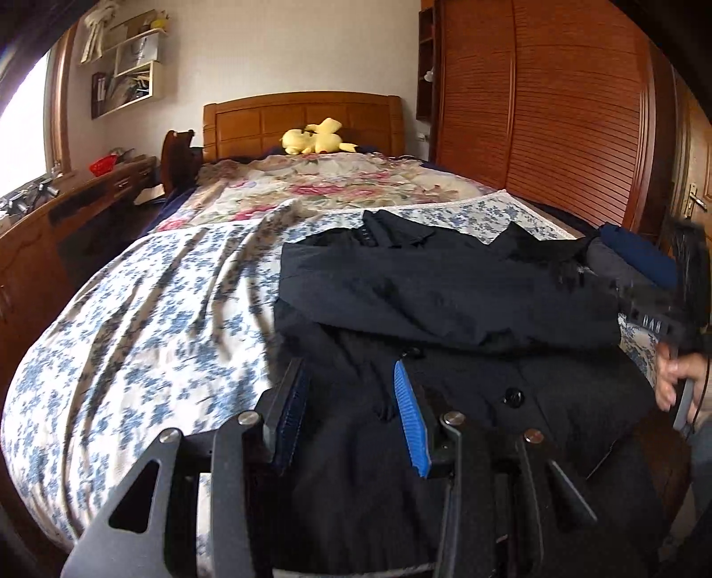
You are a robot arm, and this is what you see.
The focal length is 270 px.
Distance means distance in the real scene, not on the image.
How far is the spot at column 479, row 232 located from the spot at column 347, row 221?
around 0.362 m

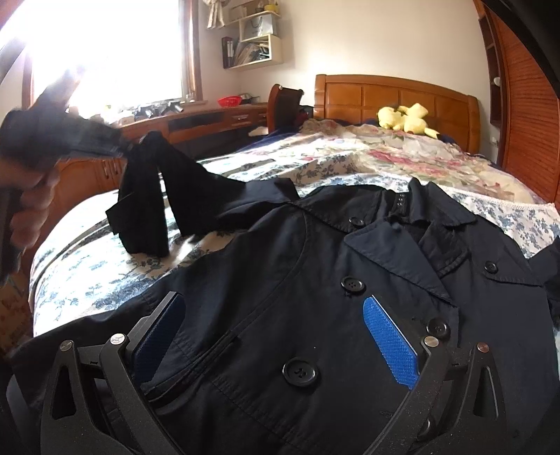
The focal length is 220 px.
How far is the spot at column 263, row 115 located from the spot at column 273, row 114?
around 0.699 m

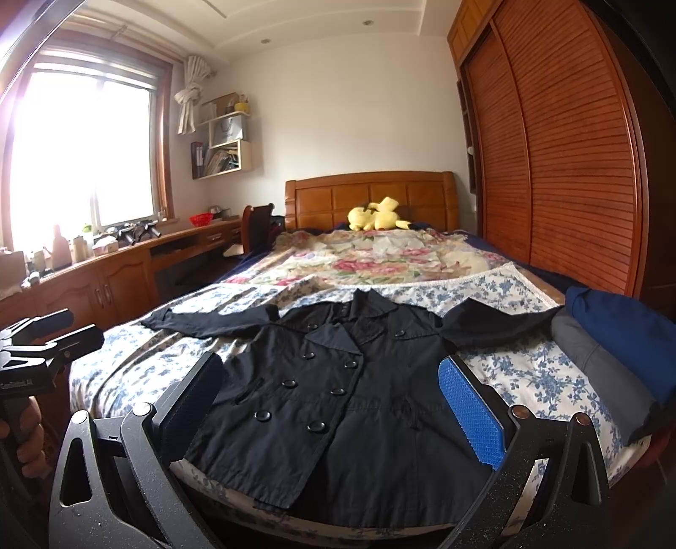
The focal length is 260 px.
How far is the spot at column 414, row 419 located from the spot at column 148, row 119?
around 2.624 m

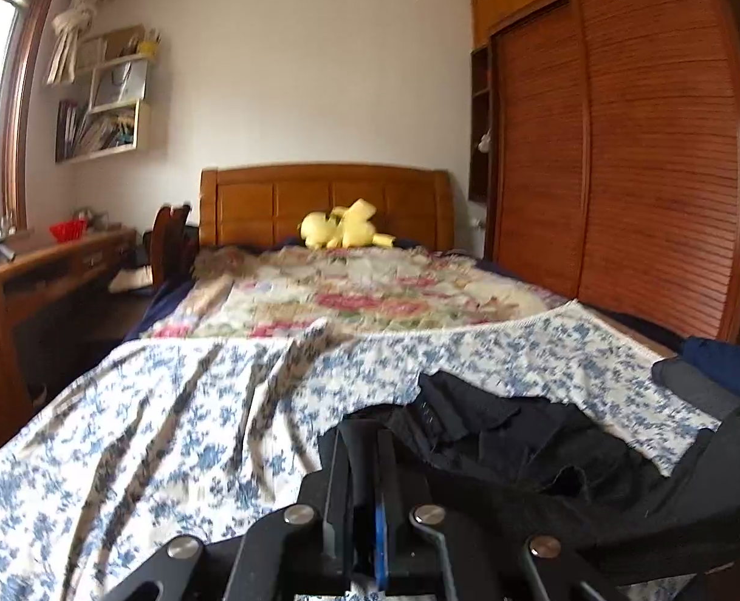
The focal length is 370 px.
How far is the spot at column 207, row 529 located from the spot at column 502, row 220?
around 1.918 m

